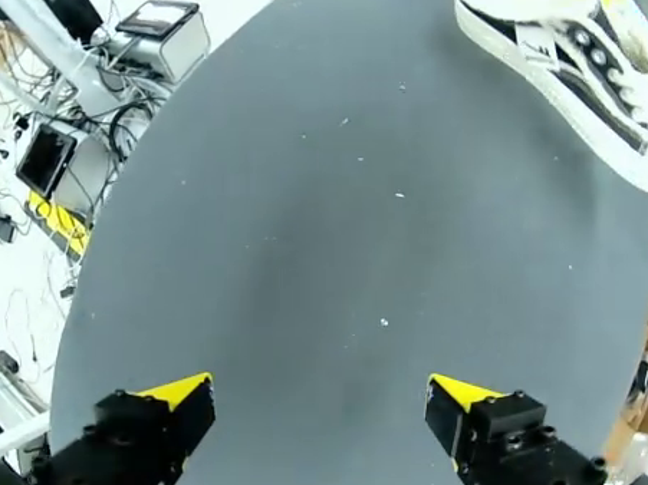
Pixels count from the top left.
The additional distance from the camera to point (x=68, y=194), beyond point (x=453, y=413), is 23.1 in.
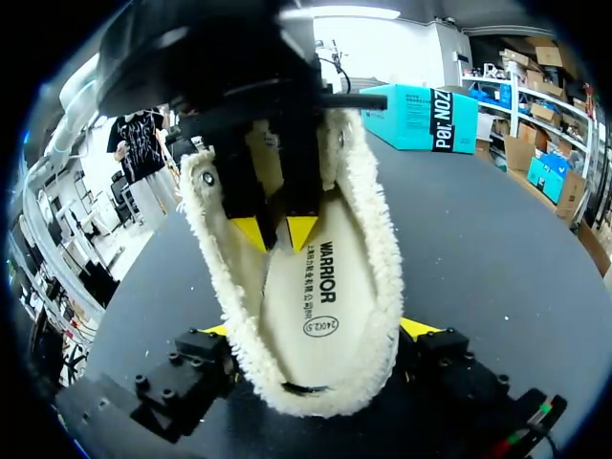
The additional distance from the camera to point (x=166, y=186), beyond the shoebox at (x=421, y=115), is 39.0 in.
